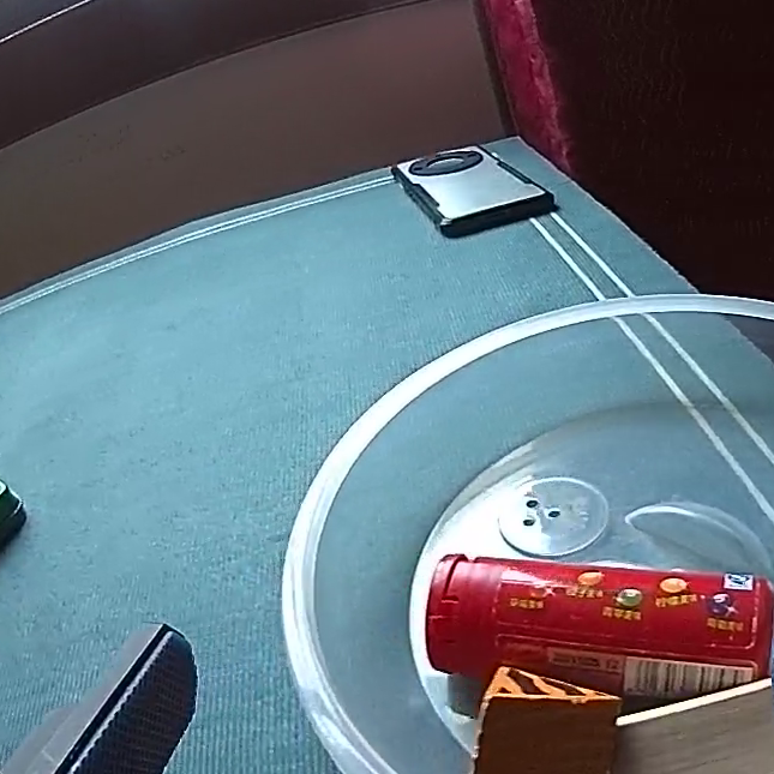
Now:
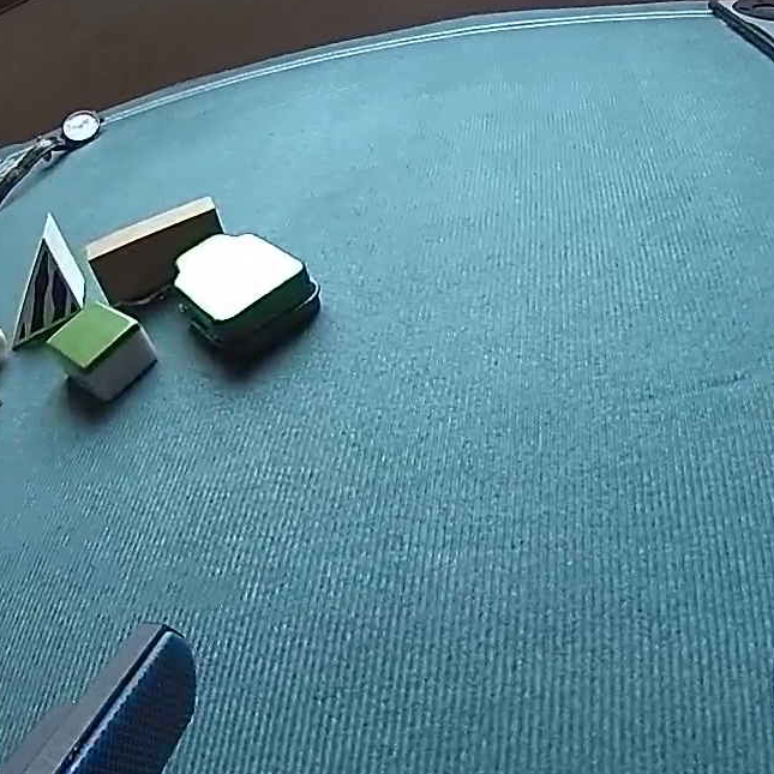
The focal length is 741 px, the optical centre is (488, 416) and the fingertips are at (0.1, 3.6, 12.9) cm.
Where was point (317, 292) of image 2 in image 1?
[22, 505]
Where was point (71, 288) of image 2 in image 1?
out of view
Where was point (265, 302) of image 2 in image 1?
out of view
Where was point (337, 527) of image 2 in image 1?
[18, 681]
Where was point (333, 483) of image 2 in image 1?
[19, 650]
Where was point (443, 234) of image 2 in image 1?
[114, 444]
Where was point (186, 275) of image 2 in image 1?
out of view
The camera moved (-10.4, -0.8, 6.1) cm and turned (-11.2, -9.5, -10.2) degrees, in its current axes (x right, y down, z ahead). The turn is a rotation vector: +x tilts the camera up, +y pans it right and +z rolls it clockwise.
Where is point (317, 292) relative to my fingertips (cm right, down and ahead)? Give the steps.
In image 1: (22, 505)
Lens distortion: too large to triangulate
Depth ~ 26.9 cm
Right of the camera ~ -6.4 cm
Down from the camera ~ -4.7 cm
Offset = (right, down, depth) - fingertips = (-6.4, -4.7, 26.9) - (0.1, 3.6, 12.9) = (-6.5, -8.3, 14.0) cm
Between the fingers? no
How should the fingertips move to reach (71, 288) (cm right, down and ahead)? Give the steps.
In image 1: out of view, so can't triangulate
Depth ~ 29.4 cm
Right of the camera ~ -18.9 cm
Down from the camera ~ -5.8 cm
Offset = (right, down, depth) - fingertips = (-18.9, -5.8, 29.4) - (0.1, 3.6, 12.9) = (-19.0, -9.4, 16.5) cm
Between the fingers? no
